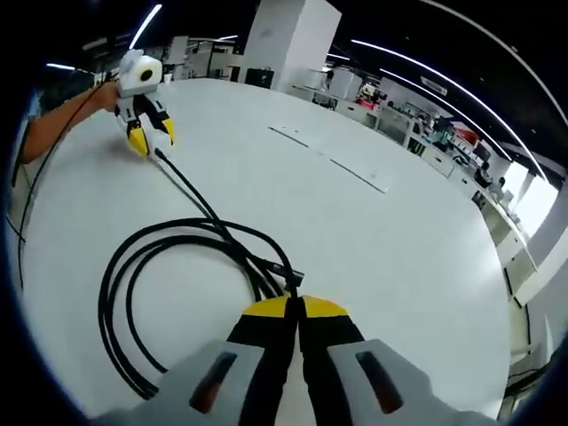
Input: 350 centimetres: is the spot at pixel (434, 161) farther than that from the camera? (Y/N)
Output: N
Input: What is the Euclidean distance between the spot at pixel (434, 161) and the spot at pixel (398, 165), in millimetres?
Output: 1732 millimetres
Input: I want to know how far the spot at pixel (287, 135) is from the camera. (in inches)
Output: 15.2 inches
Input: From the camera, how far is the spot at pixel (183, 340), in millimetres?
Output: 89 millimetres
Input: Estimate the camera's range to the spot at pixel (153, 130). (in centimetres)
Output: 19.6 centimetres
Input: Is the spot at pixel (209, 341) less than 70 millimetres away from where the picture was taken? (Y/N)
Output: N
